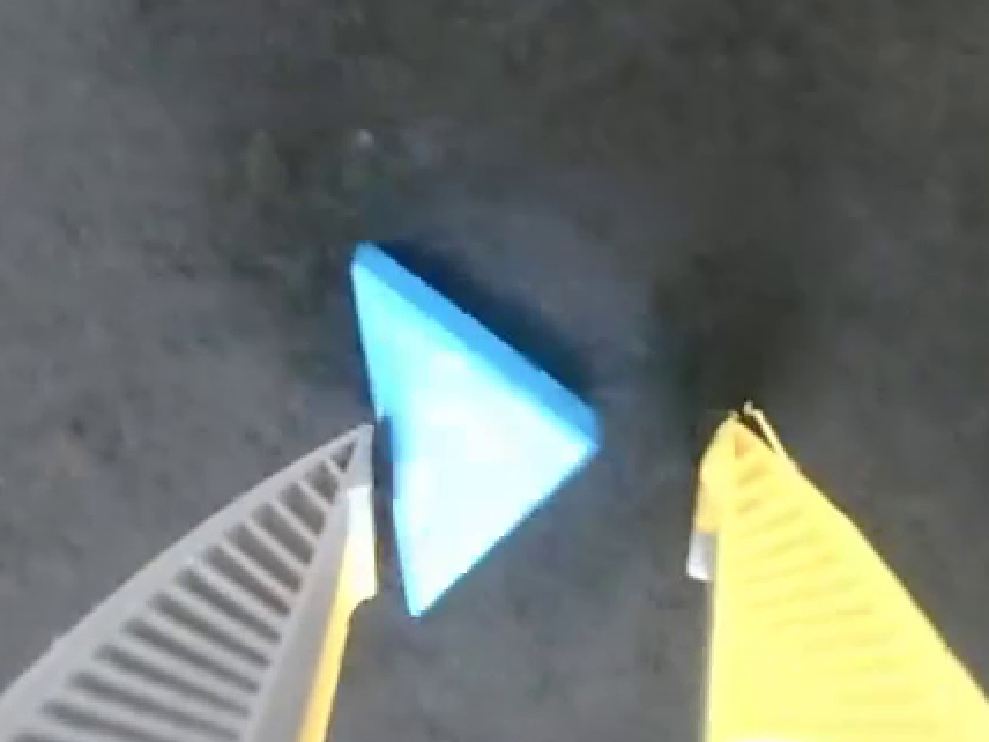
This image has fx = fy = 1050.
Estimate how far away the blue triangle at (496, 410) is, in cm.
12.0
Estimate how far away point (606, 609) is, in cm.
13.5
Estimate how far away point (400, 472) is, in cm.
12.0
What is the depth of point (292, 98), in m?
0.110
